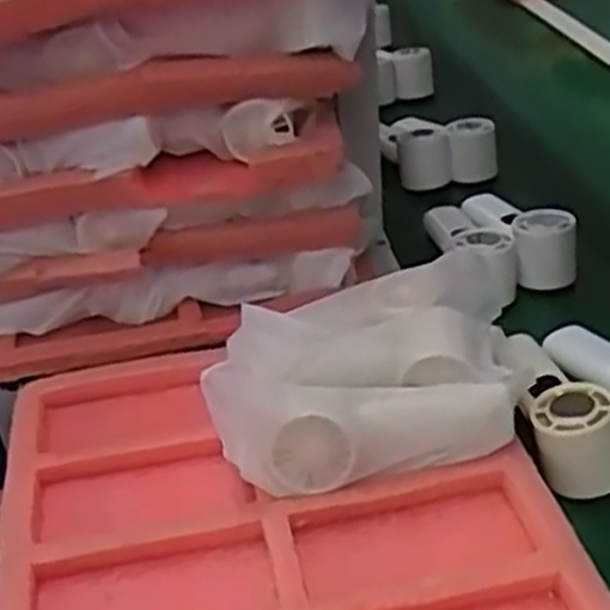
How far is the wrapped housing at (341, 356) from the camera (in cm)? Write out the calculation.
Endpoints: (200, 384), (501, 306)
Real span ≈ 21.2 cm
Span in the image = sqrt((501 - 200)^2 + (384 - 306)^2) = 311 px
Focal length ≈ 880 px
Distance = focal length * real span / span in the image = 880 * 21.2 / 311 = 60.0 cm
